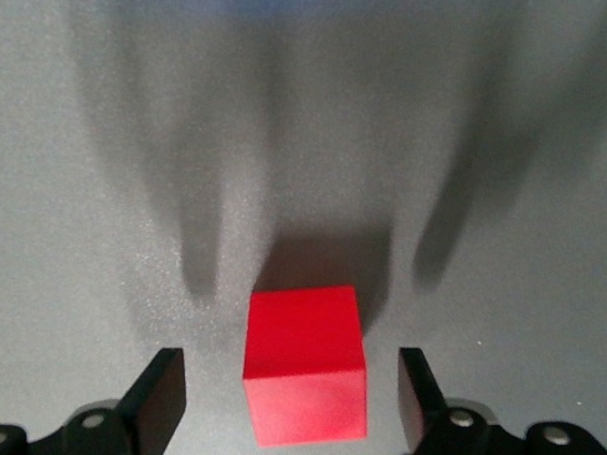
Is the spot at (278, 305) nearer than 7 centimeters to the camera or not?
No
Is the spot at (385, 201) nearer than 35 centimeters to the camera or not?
Yes
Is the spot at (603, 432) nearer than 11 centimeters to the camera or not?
No
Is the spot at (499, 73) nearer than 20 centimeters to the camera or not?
Yes
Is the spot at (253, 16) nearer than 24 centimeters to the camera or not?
Yes
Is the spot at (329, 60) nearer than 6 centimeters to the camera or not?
No
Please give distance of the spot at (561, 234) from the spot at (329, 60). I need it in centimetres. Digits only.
9.4
